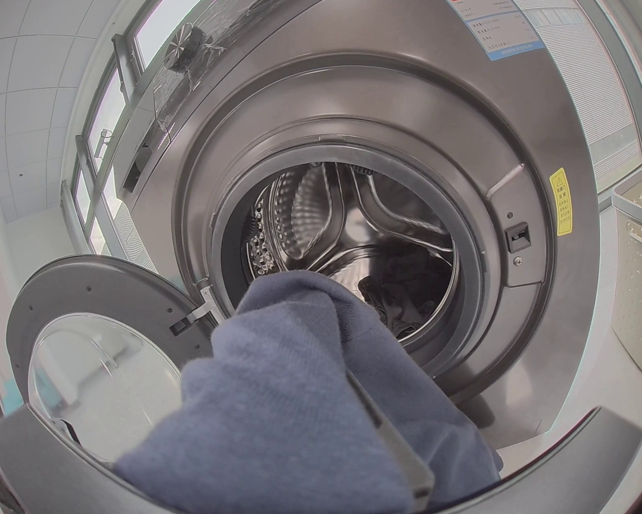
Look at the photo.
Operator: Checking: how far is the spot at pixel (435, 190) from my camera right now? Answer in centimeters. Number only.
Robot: 14
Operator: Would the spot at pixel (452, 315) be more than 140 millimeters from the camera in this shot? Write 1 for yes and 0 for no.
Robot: 1
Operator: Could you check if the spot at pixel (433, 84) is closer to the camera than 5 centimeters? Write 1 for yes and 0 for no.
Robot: 0
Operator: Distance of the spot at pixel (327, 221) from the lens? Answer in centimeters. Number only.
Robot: 48
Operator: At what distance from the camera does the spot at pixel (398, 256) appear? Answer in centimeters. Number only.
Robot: 45
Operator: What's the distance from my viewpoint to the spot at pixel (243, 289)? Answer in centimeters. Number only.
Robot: 29
